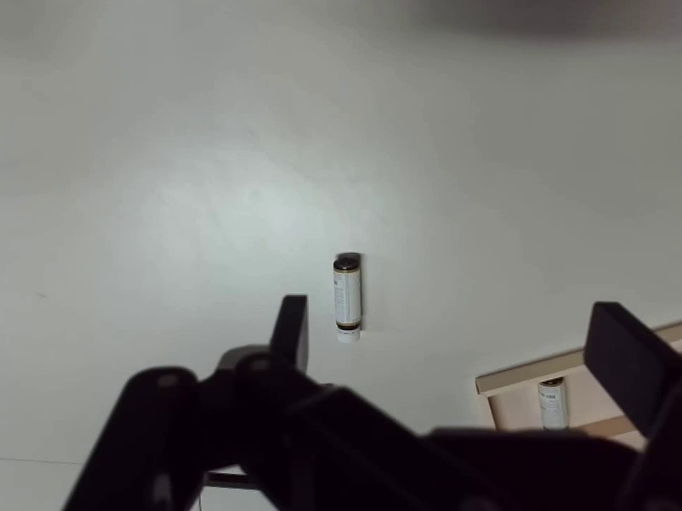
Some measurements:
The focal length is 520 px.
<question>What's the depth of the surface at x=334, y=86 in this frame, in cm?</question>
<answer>About 43.8 centimetres.</answer>
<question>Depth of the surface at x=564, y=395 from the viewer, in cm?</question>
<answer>About 49.1 centimetres.</answer>
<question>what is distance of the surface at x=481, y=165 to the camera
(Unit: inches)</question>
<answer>About 17.8 inches.</answer>
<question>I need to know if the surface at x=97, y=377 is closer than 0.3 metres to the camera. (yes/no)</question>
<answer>No.</answer>
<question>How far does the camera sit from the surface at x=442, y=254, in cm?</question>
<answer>About 47.9 centimetres.</answer>
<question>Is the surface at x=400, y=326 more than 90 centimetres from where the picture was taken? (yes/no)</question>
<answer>No.</answer>
